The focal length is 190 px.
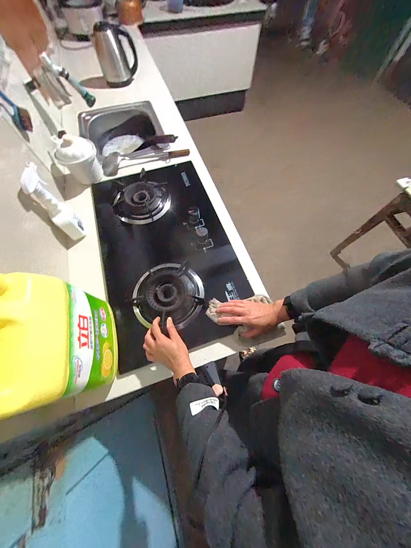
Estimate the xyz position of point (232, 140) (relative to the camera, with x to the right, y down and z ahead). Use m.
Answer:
(0.086, -0.428, 0.599)

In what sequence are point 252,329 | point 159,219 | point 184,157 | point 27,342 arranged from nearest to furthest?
point 27,342, point 252,329, point 159,219, point 184,157

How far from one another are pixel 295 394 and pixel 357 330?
0.335ft

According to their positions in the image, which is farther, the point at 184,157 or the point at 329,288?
the point at 184,157

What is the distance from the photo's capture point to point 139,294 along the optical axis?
1.839 ft

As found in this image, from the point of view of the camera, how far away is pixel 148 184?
0.804 meters

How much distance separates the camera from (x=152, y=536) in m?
0.807

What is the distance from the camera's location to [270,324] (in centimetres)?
49.5

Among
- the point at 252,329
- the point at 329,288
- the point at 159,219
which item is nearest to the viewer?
the point at 329,288

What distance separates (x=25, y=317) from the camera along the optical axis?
12.49 inches

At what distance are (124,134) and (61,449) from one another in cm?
160.6

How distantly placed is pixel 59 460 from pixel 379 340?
2.282 ft

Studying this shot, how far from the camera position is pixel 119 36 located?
66.40 inches

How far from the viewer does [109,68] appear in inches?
70.31

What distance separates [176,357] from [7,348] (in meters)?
0.290

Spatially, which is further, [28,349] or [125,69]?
[125,69]

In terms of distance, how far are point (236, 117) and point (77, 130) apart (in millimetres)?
1433

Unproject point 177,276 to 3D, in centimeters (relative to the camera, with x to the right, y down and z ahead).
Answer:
(-9.0, 0.9, 60.0)

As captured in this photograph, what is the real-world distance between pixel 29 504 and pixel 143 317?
15.83 inches

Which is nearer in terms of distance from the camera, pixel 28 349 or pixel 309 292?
pixel 28 349

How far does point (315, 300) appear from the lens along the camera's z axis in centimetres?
44.6

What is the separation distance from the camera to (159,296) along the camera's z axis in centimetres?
56.9

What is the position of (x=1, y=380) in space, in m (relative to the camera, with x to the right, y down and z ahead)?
(-0.288, 0.150, 0.264)
